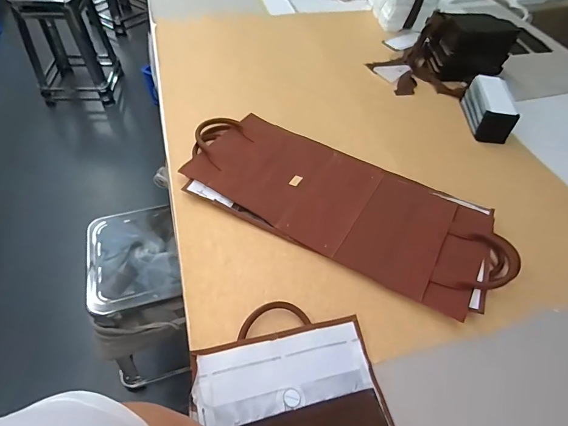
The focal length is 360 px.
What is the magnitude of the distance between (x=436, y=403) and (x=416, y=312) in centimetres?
13.6

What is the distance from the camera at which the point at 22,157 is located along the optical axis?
1.88 meters

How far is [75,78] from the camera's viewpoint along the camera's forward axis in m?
2.24

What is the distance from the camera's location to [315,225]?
63.2 centimetres

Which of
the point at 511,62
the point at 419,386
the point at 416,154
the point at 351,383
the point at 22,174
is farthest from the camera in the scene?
the point at 22,174

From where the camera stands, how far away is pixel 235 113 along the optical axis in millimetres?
796

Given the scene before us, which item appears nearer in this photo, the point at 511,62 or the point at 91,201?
the point at 511,62

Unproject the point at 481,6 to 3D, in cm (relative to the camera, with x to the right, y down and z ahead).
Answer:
(74.0, -77.3, 135.8)

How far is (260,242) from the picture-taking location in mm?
606

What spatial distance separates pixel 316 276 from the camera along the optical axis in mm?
577

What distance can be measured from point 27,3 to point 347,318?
7.078 ft

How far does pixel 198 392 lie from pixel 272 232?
0.27 m

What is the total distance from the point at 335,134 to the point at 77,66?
2.11 m

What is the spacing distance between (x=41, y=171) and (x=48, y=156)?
8.9 centimetres

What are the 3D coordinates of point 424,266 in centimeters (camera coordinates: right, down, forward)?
(22.5, 8.6, 57.9)

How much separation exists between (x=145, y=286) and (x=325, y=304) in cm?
50.2

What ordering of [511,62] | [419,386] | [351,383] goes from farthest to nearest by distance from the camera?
1. [511,62]
2. [419,386]
3. [351,383]

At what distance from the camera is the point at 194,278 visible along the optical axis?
554 millimetres

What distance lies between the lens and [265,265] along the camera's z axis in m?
0.58

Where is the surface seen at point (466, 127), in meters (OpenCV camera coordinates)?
(0.440, -0.206, 0.873)

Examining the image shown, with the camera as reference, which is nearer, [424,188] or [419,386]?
[419,386]

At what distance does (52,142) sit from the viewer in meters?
1.95
